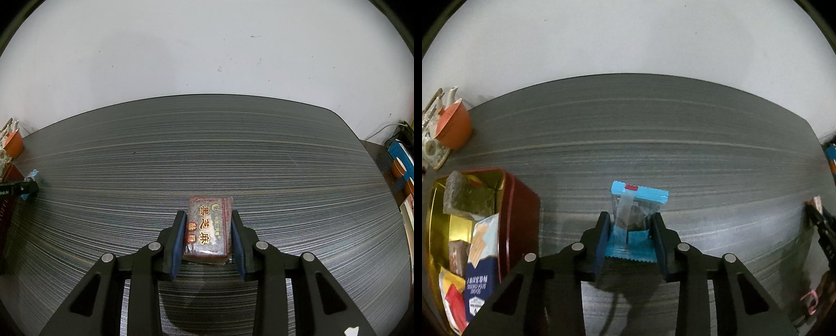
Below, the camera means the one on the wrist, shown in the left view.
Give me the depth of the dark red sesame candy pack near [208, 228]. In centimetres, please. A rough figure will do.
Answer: 10 centimetres
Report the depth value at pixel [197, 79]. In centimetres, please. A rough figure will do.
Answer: 27 centimetres
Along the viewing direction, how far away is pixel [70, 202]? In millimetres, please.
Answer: 136 millimetres
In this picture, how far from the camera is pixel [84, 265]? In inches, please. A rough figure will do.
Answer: 4 inches
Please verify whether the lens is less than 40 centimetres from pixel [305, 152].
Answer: yes
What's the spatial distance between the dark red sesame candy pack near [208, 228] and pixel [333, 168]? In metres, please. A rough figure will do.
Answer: 0.19 metres
